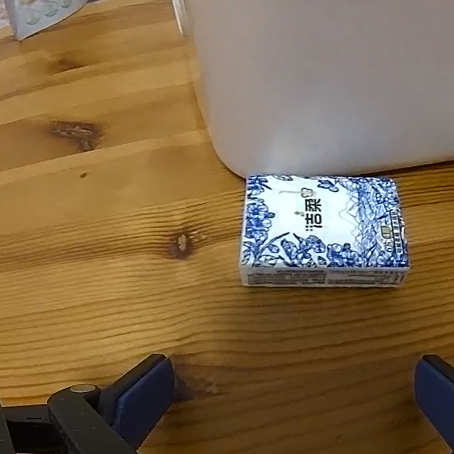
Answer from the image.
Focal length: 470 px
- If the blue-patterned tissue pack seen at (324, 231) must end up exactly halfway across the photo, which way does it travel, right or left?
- Left.
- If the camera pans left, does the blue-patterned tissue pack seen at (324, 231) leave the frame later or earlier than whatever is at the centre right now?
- Earlier.
